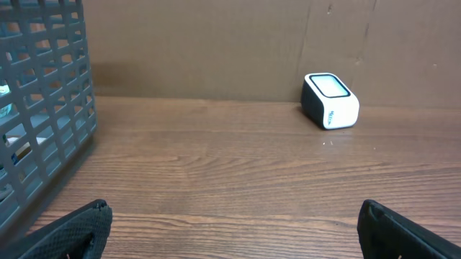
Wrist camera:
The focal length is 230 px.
Prompt: Relative to my gripper, is the basket at (47, 104) on the left or the right?
Response: Left.

Prompt: Tell me how much farther the gripper must advance to line up with the basket at (47, 104). (in cm)
Response: 19.2 cm.

